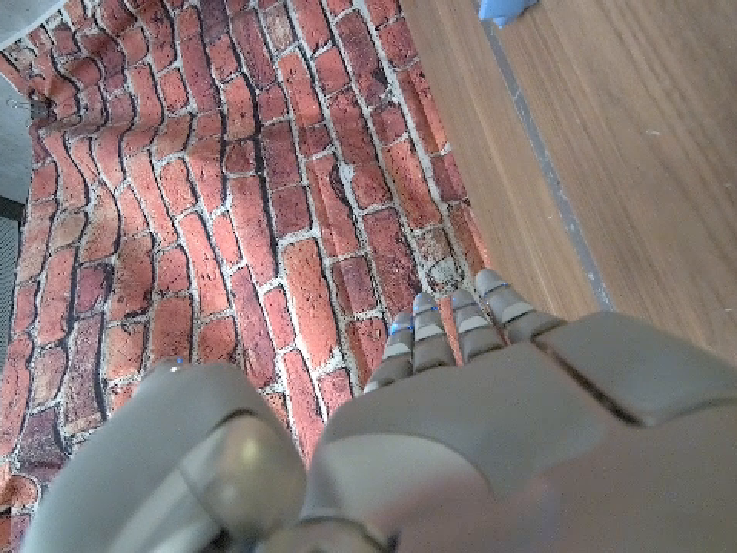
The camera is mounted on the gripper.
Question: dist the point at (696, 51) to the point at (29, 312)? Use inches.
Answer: 35.2 inches

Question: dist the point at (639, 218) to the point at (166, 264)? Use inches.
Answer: 27.7 inches

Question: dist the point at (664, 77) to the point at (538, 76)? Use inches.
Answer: 4.5 inches

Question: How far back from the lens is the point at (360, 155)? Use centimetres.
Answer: 61.4 centimetres

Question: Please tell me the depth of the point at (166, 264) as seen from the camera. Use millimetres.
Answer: 652 millimetres

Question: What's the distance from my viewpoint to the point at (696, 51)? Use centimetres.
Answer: 13.5 centimetres

